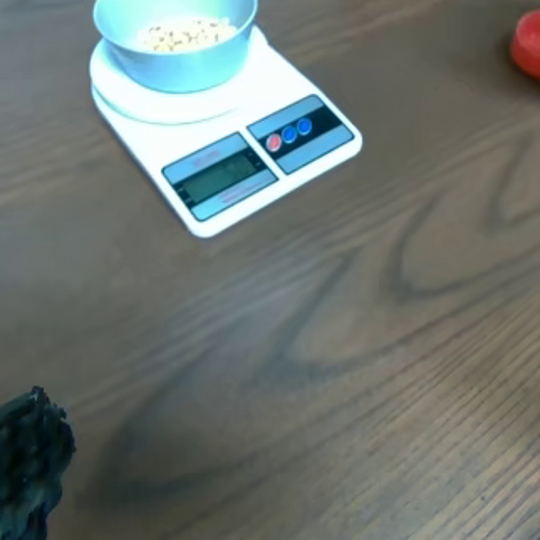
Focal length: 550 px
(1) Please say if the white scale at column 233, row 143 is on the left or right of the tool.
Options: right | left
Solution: left
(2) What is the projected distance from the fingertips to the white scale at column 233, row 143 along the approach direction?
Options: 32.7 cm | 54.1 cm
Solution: 32.7 cm
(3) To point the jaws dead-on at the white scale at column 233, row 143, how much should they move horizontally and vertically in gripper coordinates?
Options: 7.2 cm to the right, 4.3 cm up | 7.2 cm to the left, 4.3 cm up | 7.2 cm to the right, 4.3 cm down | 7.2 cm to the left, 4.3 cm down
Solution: 7.2 cm to the left, 4.3 cm down
